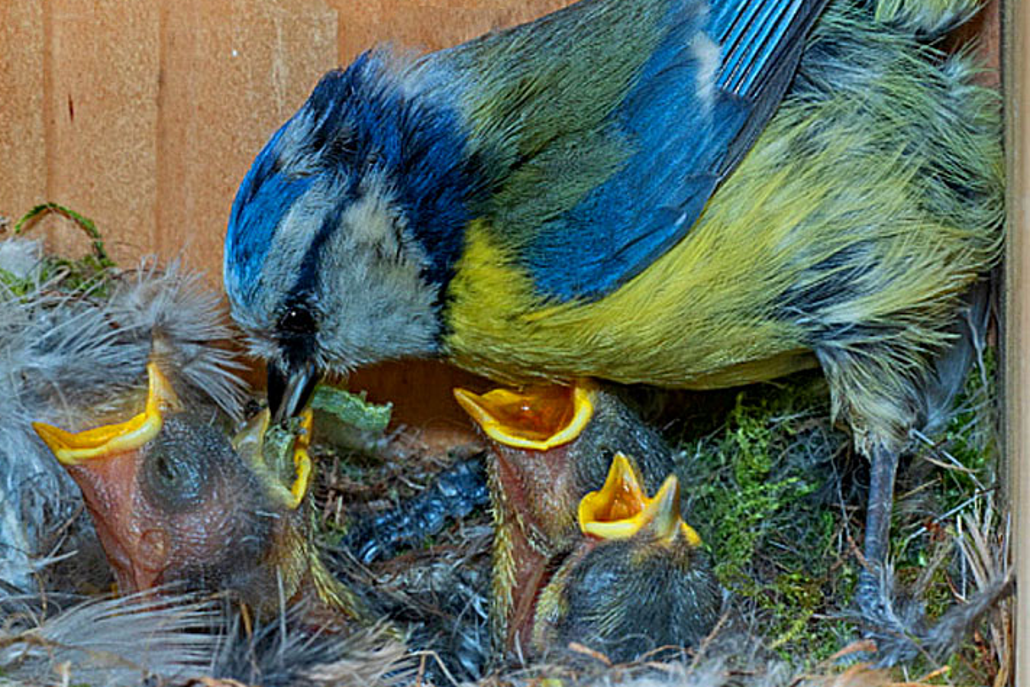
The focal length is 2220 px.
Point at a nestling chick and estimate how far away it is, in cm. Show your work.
Location: (202, 502)
Endpoints: (34, 423), (355, 606)
Size in pixels = √((355 − 34)² + (606 − 423)²) = 369 px
Actual size ≈ 4.0 cm
Distance = focal length × actual size ÷ size in pixels = 2220 × 4.0 ÷ 369 = 24.1 cm
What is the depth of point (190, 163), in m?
0.289
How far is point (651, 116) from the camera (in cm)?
25.6
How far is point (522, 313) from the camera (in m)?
0.258
